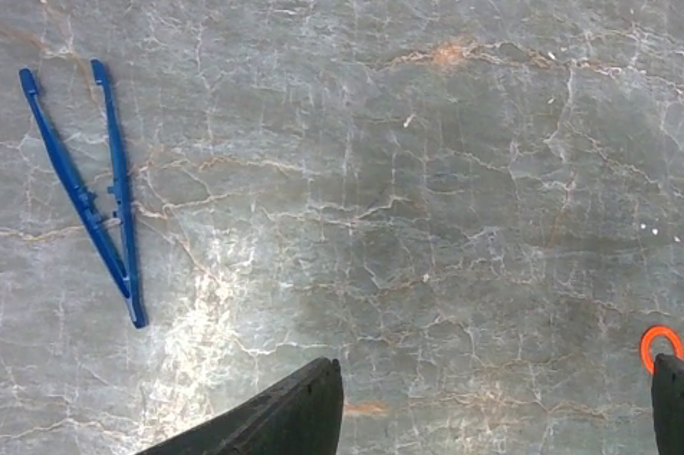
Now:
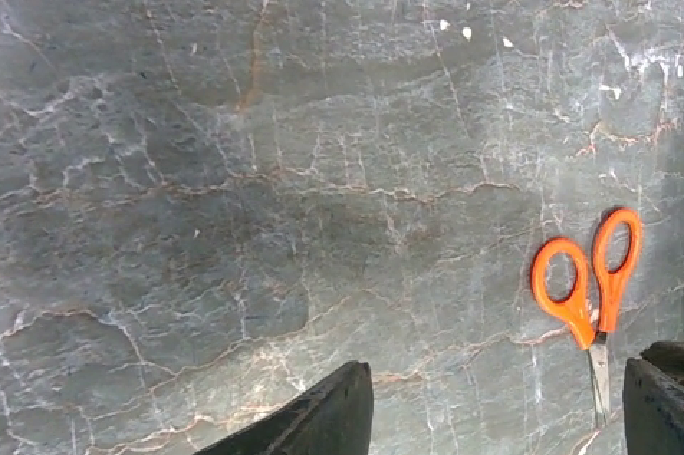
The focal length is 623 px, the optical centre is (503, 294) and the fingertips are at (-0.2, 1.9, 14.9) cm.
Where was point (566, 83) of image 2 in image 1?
out of view
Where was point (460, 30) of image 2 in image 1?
[651, 230]
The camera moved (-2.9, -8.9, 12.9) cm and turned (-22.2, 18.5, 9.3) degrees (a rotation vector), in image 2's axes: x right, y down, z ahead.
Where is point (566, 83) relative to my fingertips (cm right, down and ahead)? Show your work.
Match in image 1: out of view, so can't triangulate
Depth: about 18.9 cm
Right of the camera = (x - centre x) * depth / focal length = (566 - 503) * 18.9 / 623 = 1.9 cm
Down from the camera = (y - centre y) * depth / focal length = (83 - 294) * 18.9 / 623 = -6.4 cm
From the fingertips = (right, down, depth) - fingertips = (1.9, -6.4, 18.9) - (-0.2, 1.9, 14.9) = (2.1, -8.3, 4.0) cm
Between the fingers? no
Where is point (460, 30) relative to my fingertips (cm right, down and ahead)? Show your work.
Match in image 1: (651, 230)
Lens distortion: small
Without the rotation = (651, 230) rotated by (22.2, -18.5, -9.3) degrees = (416, -44)
Shift in y = -44 - 30 = -74 px
Pixels from centre = -44 - 294 = -338 px
Depth = (focal length * move down - pixels from centre * move ahead) / shift = (623 * (-8.9) - (-338) * 12.9) / (-74) = (-5544.7 - (-4360.2)) / (-74) = -1184.5 / (-74) = 16.0 cm
Right of the camera = (x - centre x) * depth / focal length = (460 - 503) * 16.0 / 623 = -1.1 cm
Down from the camera = (y - centre y) * depth / focal length = (30 - 294) * 16.0 / 623 = -6.8 cm
From the fingertips = (right, down, depth) - fingertips = (-1.1, -6.8, 16.0) - (-0.2, 1.9, 14.9) = (-0.9, -8.7, 1.1) cm
Between the fingers? no
